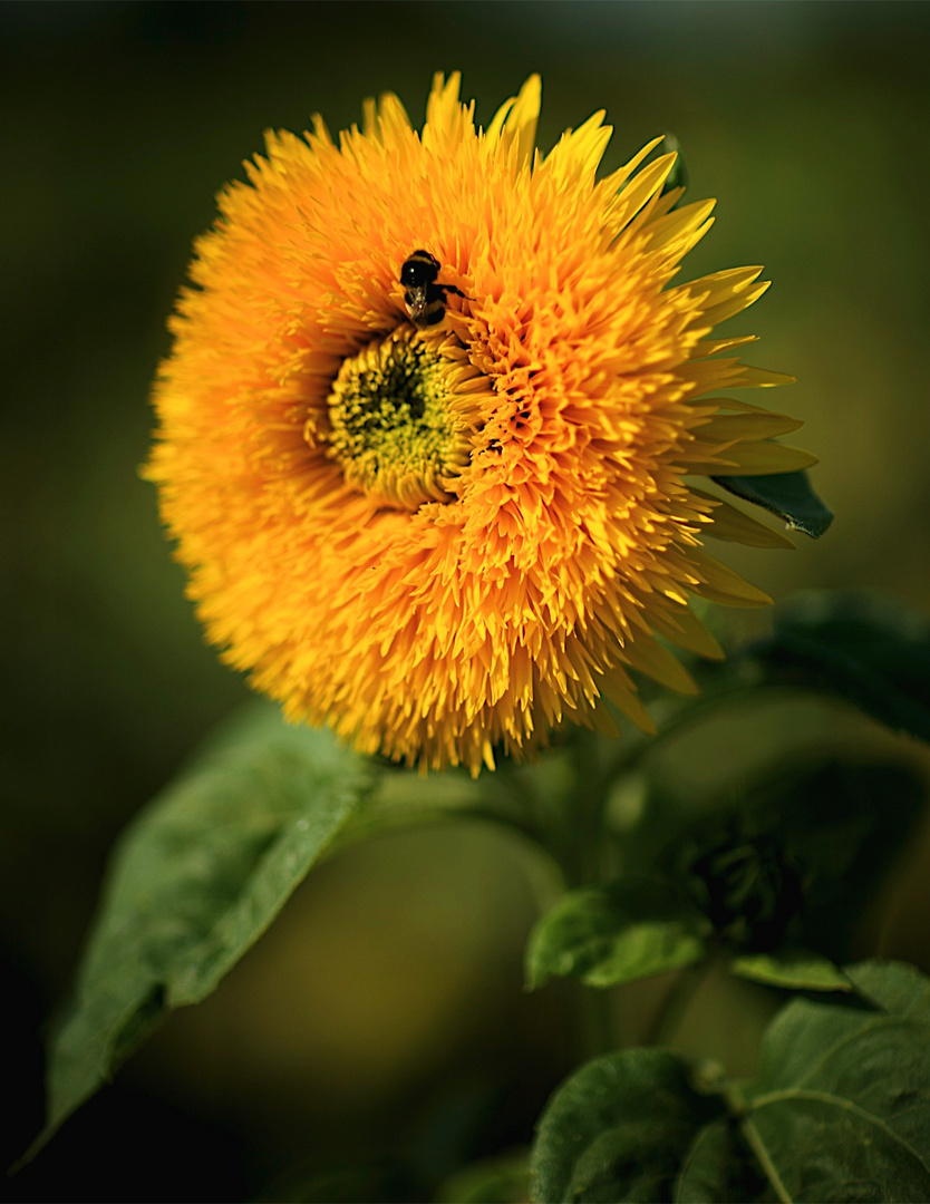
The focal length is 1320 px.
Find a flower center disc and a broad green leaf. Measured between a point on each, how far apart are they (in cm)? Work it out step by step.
Flower center disc: pixel (399, 421), depth ≈ 24.1 cm
Broad green leaf: pixel (200, 889), depth ≈ 27.9 cm
Difference in the image plane ≈ 10.4 cm
Depth difference = 27.9 − 24.1 = 3.8 cm
Total distance = √(difference in the image plane² + depth difference²) = √(10.4² + 3.8²) = 11.1 cm
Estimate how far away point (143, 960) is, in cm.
26.4
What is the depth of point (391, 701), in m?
0.23
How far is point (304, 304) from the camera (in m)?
0.23
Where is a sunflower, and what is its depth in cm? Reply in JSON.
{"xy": [459, 431], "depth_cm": 23.5}
